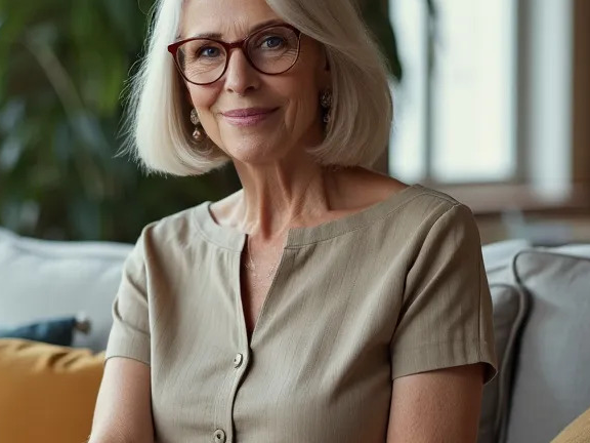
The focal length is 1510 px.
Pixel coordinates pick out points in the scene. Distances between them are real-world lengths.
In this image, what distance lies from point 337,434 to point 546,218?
4814mm

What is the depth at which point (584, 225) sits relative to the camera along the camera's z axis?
6252 mm

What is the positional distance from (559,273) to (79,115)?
5.42ft

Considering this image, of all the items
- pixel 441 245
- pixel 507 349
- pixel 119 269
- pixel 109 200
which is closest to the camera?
pixel 441 245

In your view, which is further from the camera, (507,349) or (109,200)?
(109,200)

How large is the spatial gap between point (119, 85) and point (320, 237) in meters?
1.77

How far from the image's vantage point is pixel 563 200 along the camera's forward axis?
6.54 meters

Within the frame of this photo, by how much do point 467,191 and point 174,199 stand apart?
294 centimetres

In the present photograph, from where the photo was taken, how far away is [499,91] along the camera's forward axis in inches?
264

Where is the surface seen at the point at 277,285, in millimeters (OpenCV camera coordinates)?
(-21, 76, 1796)

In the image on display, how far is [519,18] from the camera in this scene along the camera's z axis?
6.75m

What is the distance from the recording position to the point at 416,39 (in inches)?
243

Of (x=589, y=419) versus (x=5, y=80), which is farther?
(x=5, y=80)

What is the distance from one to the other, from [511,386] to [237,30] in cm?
70

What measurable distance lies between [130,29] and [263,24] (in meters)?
1.65

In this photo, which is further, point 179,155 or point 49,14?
point 49,14

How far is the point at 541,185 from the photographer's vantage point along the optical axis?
6810 millimetres

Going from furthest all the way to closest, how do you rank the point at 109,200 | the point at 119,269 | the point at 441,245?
the point at 109,200
the point at 119,269
the point at 441,245

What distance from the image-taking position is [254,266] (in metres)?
1.86

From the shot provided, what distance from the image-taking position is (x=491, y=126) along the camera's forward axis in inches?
263

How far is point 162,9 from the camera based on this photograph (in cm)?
190

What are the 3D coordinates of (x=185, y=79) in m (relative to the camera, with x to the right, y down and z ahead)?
(-0.14, -0.18, 1.90)

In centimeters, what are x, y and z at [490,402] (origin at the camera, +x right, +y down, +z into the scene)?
(28, 26, 216)
